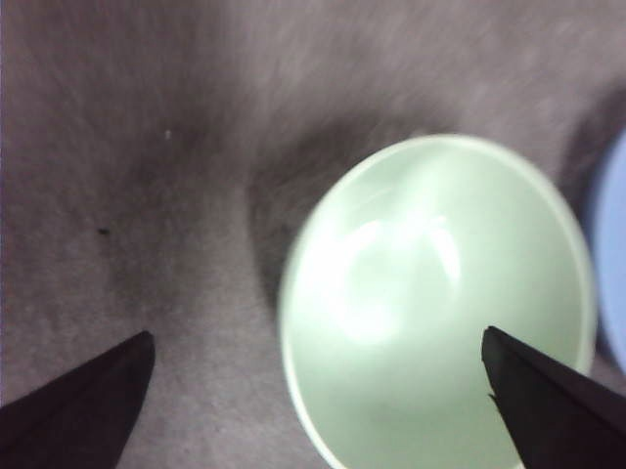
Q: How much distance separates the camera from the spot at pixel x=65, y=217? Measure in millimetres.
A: Approximately 175 mm
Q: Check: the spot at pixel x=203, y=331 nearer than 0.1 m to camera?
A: No
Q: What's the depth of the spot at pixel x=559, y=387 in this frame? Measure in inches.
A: Approximately 3.5 in
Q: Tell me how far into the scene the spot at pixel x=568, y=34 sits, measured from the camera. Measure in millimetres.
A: Approximately 267 mm
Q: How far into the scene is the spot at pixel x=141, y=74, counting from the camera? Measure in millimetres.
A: Approximately 187 mm
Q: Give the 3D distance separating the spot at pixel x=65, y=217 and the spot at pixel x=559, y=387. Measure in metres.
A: Approximately 0.175 m
